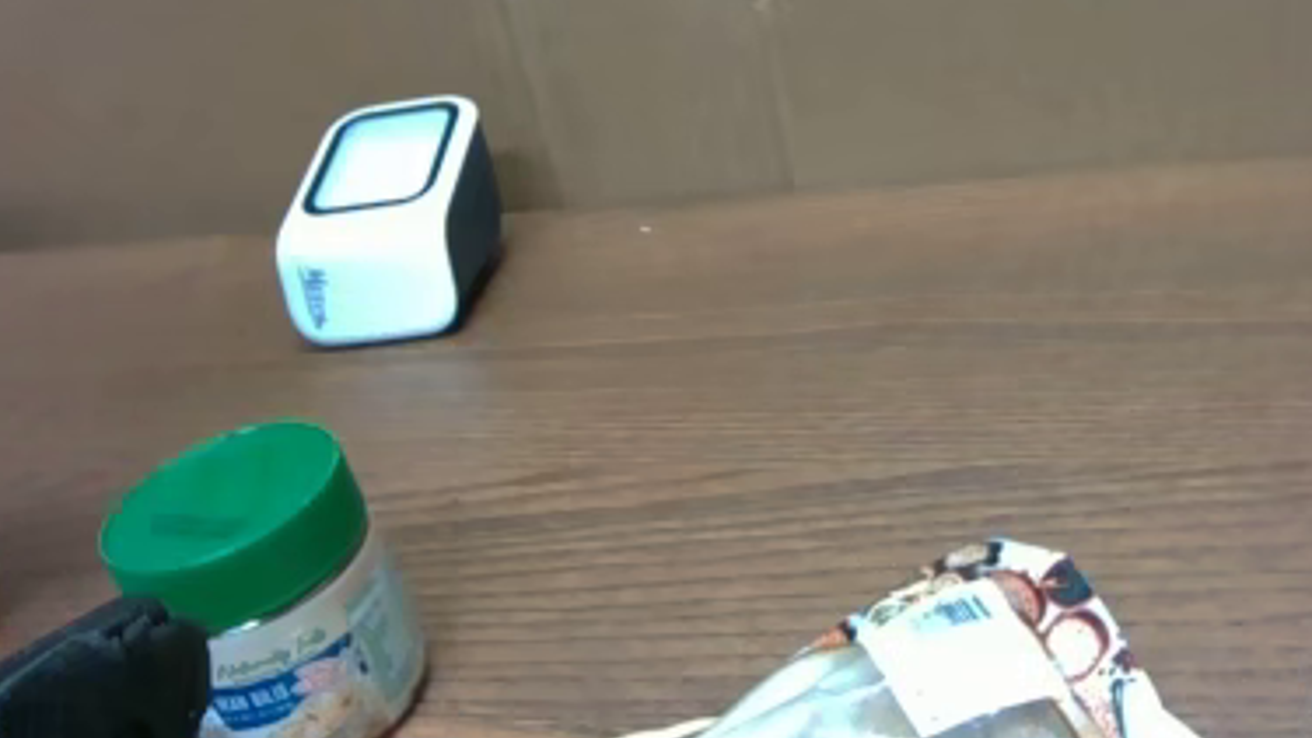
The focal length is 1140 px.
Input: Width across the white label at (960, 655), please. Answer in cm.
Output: 3.7
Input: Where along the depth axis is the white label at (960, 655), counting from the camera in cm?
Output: 28.3
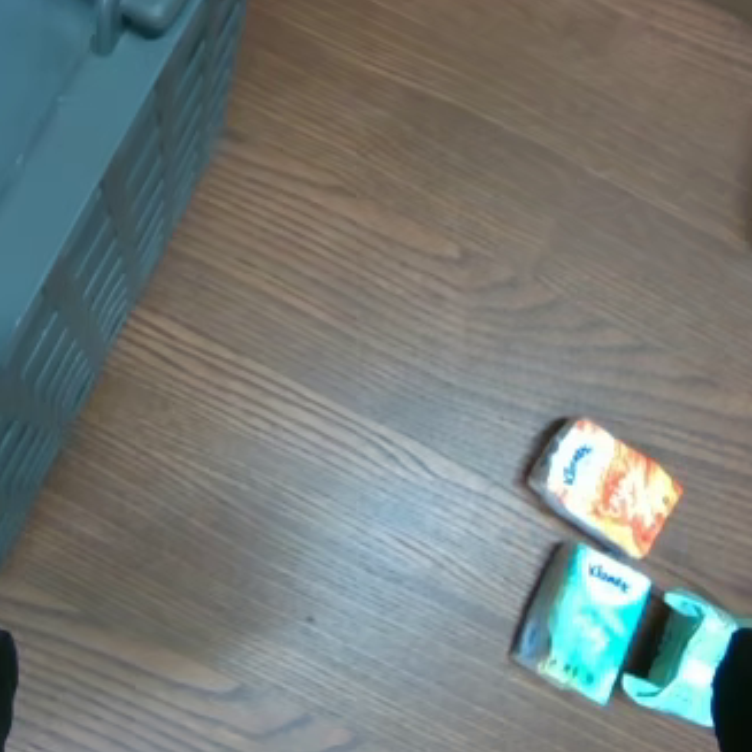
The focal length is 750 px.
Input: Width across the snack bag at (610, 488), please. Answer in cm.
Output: 5.1
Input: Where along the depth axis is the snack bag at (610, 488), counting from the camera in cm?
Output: 42.2
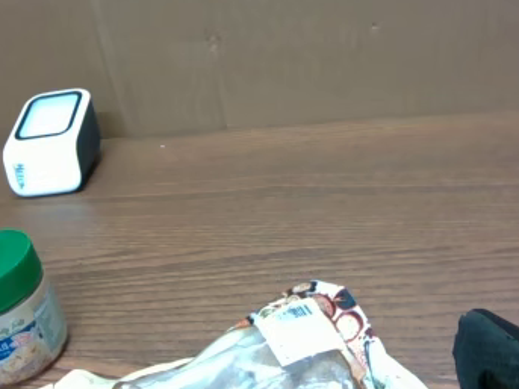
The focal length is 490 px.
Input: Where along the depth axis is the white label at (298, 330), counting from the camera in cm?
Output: 28.4
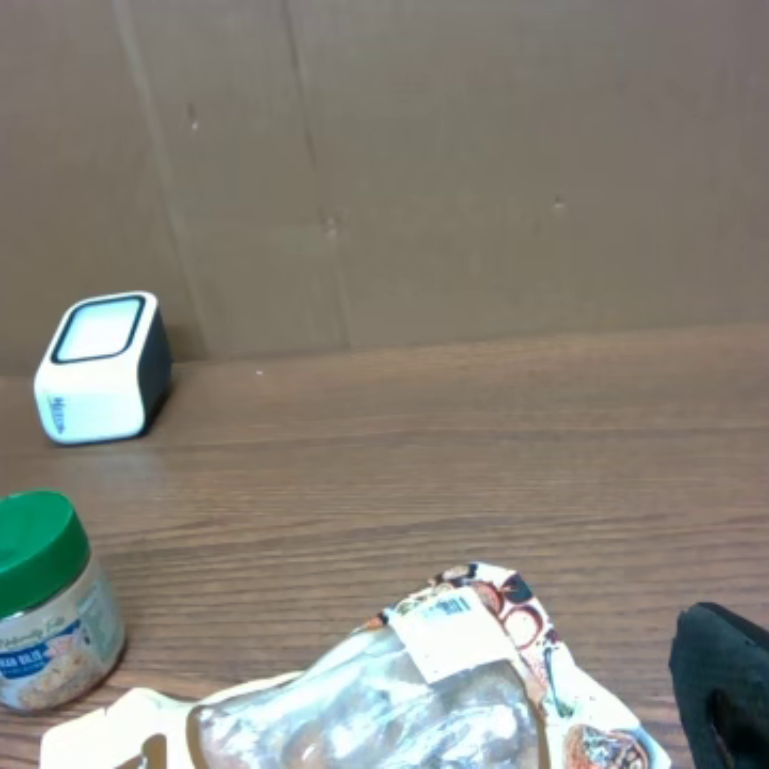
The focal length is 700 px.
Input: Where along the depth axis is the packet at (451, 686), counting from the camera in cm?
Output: 26.1
